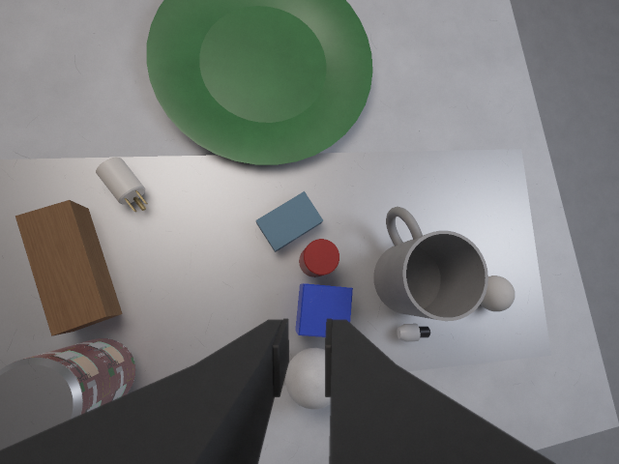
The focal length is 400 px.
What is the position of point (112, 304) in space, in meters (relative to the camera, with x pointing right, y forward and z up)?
(-0.188, 0.393, -0.069)

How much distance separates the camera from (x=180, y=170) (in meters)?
0.435

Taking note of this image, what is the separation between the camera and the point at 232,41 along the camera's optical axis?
0.458m

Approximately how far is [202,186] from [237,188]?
0.037 meters

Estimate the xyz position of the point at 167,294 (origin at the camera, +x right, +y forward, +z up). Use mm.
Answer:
(-144, 416, -64)

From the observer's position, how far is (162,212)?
0.427 meters

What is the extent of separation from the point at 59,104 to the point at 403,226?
393mm

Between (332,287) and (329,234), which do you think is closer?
(332,287)

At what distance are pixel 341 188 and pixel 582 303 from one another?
1.052 ft

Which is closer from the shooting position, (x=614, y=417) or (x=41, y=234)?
(x=41, y=234)

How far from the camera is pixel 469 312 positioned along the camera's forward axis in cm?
34.2

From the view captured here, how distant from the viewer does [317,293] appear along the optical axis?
15.04 inches

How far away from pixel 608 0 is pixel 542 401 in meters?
1.885

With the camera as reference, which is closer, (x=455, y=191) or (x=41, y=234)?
(x=41, y=234)

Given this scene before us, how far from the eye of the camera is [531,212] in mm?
469

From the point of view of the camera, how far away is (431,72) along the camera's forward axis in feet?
1.585

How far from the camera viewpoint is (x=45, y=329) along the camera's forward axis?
15.77 inches
